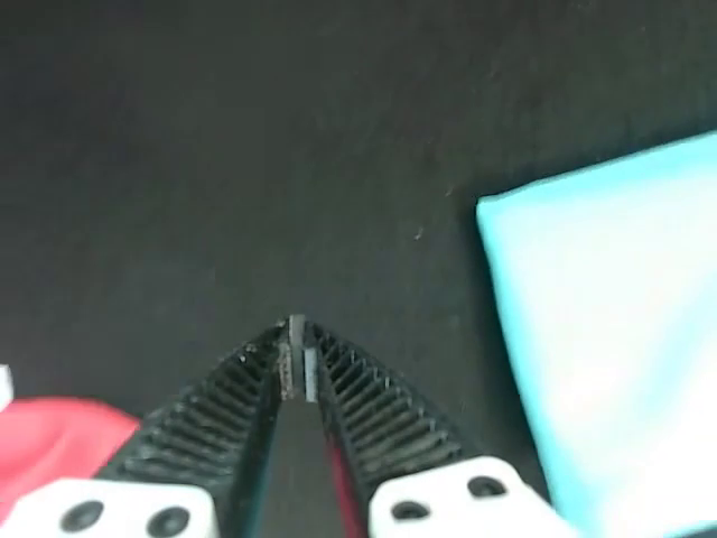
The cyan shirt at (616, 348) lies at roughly 20 cm from the camera.
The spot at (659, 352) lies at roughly 20 cm from the camera.
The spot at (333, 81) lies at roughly 20 cm from the camera.
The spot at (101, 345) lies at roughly 23 cm from the camera.
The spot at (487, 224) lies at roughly 20 cm from the camera.
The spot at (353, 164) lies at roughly 21 cm from the camera.
